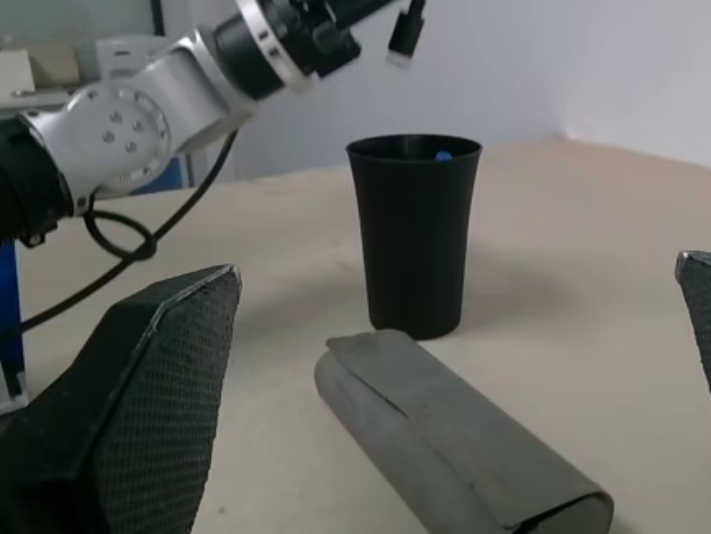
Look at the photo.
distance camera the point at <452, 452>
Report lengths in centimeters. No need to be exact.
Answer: Roughly 24 cm.
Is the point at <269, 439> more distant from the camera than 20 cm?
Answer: yes
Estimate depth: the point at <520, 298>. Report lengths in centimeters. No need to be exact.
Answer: Its depth is about 43 cm.
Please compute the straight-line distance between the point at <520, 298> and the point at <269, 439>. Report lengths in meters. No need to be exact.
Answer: Around 0.20 m, point to point.
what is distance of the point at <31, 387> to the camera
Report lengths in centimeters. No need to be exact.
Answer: Roughly 35 cm.
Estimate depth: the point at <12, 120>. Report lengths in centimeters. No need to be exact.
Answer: 33 cm.
